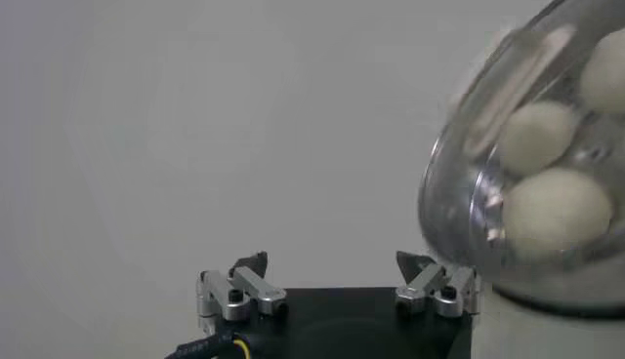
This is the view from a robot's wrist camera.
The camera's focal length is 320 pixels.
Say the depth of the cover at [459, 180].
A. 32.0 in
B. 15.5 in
B. 15.5 in
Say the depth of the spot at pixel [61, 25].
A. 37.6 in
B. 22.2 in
B. 22.2 in
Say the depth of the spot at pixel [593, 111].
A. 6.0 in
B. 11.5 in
B. 11.5 in
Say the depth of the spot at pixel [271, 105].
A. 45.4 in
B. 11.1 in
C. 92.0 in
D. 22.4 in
D. 22.4 in
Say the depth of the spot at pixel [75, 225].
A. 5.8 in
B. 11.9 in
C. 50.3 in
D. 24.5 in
D. 24.5 in
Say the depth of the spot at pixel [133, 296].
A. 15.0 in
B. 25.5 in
B. 25.5 in
